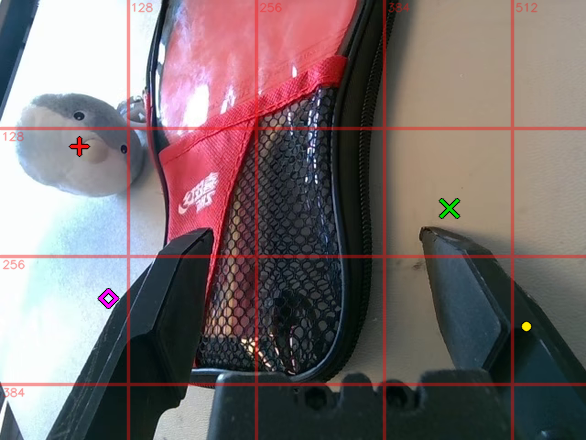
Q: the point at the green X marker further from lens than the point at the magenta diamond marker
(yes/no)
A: No
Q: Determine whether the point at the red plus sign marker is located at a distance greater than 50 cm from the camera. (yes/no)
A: No
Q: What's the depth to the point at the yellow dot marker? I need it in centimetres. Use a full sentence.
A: The point at the yellow dot marker appears at a camera distance of 7.3 cm.
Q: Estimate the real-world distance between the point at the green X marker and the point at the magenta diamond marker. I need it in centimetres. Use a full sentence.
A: The point at the magenta diamond marker lies at a distance from the point at the green X marker of about 24.3 cm.
